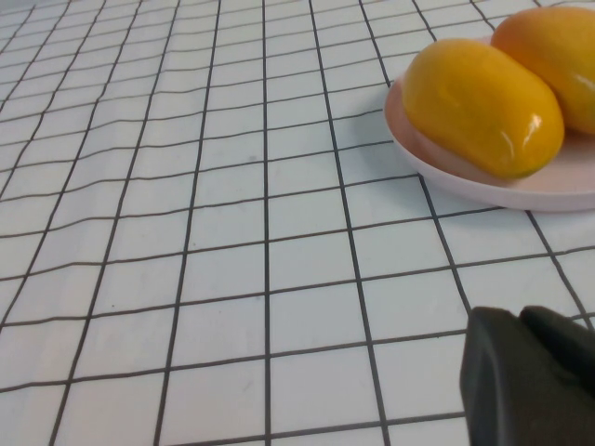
Does the point at (420, 373) appear closer to the camera than the pink plate at (483, 181) in this picture?
yes
By what amount is the point at (242, 203) deeper than the point at (558, 135) in cm?
Around 5.5 cm deeper.
Check whether the distance from the camera to the point at (166, 181) is below 18 cm.
no
Is the point at (41, 302) or the point at (179, 198) the nearer one?
That's the point at (41, 302).
How far is the point at (572, 36) from me, looking through this camera in cm?
Its depth is about 31.4 cm.
